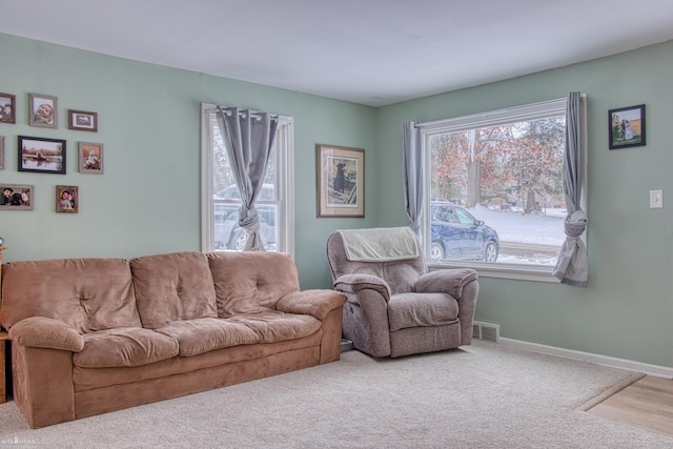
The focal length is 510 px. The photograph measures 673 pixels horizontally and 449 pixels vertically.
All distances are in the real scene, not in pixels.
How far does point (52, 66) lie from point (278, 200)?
84.4 inches

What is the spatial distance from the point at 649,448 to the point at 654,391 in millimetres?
1036

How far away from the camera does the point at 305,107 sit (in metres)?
5.12

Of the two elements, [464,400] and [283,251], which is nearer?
[464,400]

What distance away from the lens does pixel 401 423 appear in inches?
108

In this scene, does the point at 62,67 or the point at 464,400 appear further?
the point at 62,67

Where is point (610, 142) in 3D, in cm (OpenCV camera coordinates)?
(212, -64, 395)

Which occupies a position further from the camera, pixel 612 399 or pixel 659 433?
pixel 612 399

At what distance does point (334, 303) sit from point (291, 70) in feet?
6.55

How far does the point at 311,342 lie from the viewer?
3.81 meters

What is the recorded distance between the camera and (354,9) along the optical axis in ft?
10.0

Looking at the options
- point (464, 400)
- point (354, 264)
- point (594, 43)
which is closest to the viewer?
point (464, 400)

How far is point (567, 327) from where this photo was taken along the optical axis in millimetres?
4184

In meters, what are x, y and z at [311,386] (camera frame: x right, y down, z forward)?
(-0.16, 1.07, 3.37)

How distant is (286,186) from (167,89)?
1.39m

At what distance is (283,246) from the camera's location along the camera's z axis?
495 centimetres

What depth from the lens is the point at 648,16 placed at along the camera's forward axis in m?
3.16

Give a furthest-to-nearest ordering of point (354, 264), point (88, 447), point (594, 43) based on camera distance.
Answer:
point (354, 264), point (594, 43), point (88, 447)

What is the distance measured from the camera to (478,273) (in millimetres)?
4820

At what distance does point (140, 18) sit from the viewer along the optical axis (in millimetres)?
3193

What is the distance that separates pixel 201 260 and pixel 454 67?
2.62 metres

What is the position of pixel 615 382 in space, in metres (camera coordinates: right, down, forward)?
(1.91, 1.08, 3.48)

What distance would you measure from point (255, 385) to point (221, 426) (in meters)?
0.68
